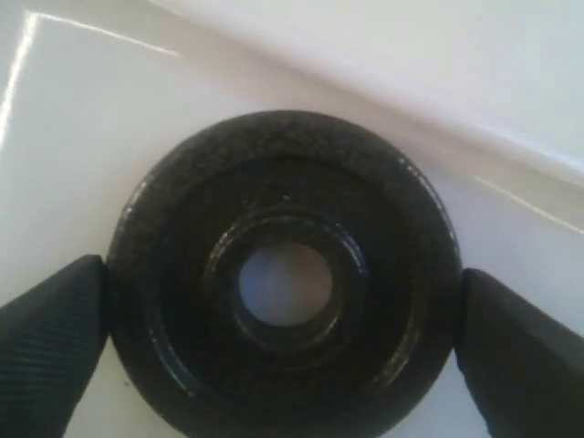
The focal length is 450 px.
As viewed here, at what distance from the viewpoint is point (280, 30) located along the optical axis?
4.48 inches

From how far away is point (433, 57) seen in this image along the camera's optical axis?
11.5cm

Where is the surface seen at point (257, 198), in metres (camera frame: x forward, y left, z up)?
(0.103, 0.008, 0.001)

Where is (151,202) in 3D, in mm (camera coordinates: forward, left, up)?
(101, 31, 0)

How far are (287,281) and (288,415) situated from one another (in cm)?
3.1

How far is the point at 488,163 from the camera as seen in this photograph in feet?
0.38

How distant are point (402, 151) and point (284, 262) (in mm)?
42

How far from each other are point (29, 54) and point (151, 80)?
3.0 cm

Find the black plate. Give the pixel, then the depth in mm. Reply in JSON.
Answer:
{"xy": [284, 151], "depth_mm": 100}

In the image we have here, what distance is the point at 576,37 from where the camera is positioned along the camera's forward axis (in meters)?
0.12

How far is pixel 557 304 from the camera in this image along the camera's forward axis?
0.12 meters

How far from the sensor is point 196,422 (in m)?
0.10

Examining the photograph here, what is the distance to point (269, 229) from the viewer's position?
0.10 meters

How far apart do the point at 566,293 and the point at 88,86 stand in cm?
13.3

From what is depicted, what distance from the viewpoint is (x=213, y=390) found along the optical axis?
0.338ft
